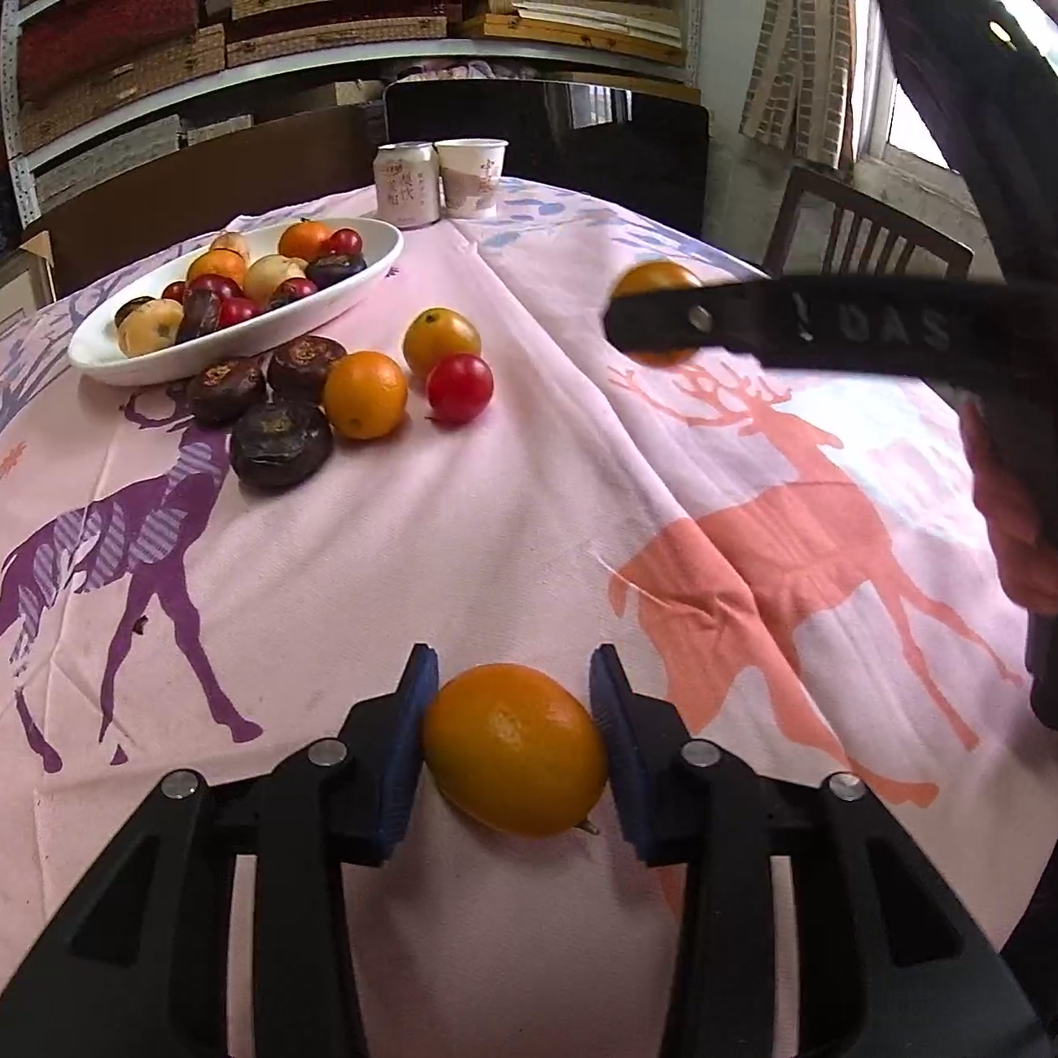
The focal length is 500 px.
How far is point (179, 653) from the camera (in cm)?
13.5
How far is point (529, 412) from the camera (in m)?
0.214
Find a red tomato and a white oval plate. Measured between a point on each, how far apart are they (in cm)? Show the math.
Red tomato: at (461, 389), depth ≈ 19.7 cm
White oval plate: at (357, 281), depth ≈ 24.2 cm
Difference in the image plane ≈ 10.3 cm
Depth difference = 24.2 - 19.7 = 4.5 cm
Straight-line distance = √(difference in the image plane² + depth difference²) = √(10.3² + 4.5²) = 11.2 cm
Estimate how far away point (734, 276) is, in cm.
32.8
